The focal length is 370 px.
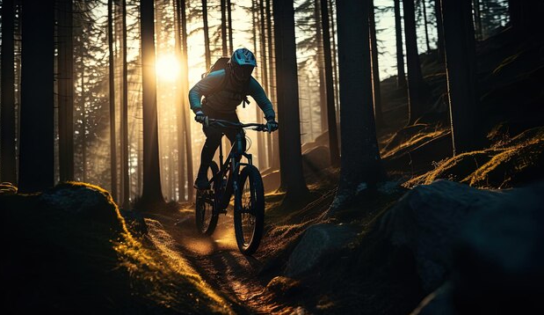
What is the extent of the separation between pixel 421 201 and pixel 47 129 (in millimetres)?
7567

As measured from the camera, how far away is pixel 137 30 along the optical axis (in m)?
25.1

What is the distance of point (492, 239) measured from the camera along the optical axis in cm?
185

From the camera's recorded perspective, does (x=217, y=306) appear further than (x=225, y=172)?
No

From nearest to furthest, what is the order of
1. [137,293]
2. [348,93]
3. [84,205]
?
[137,293] → [84,205] → [348,93]

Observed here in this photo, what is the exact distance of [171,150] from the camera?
186 ft

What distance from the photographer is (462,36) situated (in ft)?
28.8

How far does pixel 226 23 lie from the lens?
21263 mm

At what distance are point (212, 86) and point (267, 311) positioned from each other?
12.3ft

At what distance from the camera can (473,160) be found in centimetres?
656

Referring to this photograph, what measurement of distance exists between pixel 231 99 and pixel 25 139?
4547mm

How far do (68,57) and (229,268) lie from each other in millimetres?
18339

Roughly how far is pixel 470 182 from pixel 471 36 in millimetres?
12738

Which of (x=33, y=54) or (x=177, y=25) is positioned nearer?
(x=33, y=54)

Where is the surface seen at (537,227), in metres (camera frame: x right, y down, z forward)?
(1.24, 0.33, 1.72)

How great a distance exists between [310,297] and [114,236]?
84.1 inches

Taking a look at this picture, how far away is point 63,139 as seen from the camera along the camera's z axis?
57.0 ft

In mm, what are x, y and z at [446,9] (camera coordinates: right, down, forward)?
(4032, -3414, 8474)

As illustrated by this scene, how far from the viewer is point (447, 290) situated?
7.43 feet

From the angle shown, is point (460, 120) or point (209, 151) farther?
point (460, 120)

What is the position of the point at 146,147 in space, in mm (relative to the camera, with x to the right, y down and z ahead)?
(-4309, -346, 12589)

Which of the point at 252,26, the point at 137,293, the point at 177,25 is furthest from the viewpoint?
the point at 252,26

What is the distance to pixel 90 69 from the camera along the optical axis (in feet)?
102
